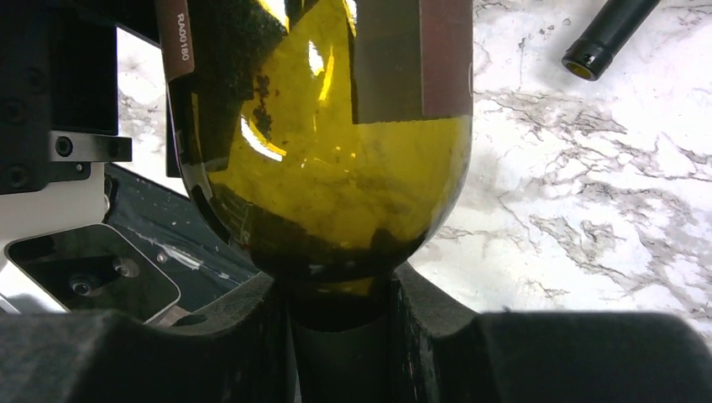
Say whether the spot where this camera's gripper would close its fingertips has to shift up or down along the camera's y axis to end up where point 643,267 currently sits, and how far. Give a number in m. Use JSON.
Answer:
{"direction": "down", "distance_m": 0.034}

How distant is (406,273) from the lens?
0.107m

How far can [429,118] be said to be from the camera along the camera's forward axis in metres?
0.074

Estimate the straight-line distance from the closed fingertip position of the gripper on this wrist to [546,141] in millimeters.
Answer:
239

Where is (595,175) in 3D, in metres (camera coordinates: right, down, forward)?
(0.198, -0.024, 0.301)

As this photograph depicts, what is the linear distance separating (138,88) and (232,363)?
1.428ft

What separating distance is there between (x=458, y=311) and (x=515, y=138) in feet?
0.894

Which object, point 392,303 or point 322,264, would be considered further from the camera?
point 392,303

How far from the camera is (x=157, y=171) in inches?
16.08

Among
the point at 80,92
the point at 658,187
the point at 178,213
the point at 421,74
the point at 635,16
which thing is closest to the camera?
the point at 421,74

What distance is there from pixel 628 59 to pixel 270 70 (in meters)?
0.329

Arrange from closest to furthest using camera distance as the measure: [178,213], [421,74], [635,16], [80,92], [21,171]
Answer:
[421,74]
[21,171]
[80,92]
[635,16]
[178,213]

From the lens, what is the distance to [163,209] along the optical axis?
41.3cm

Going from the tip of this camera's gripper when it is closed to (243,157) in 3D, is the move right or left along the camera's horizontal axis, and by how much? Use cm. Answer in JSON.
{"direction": "left", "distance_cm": 1.8}

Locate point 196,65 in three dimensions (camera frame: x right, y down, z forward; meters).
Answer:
(-0.032, -0.027, 0.071)

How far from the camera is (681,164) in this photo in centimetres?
28.5

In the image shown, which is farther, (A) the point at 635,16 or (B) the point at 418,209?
(A) the point at 635,16

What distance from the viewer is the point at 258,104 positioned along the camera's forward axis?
7.0cm

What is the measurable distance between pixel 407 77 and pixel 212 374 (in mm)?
61

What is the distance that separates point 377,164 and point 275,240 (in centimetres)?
2.8

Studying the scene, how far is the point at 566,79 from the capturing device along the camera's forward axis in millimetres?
298

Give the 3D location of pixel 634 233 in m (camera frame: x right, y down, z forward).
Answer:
(0.229, 0.025, 0.299)

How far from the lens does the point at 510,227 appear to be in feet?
1.060

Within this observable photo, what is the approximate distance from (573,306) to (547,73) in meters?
0.202

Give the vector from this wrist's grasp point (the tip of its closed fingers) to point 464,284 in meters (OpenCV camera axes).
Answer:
(0.105, 0.056, 0.190)

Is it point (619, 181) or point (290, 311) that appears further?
point (619, 181)

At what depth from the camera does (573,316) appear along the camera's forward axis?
0.035 meters
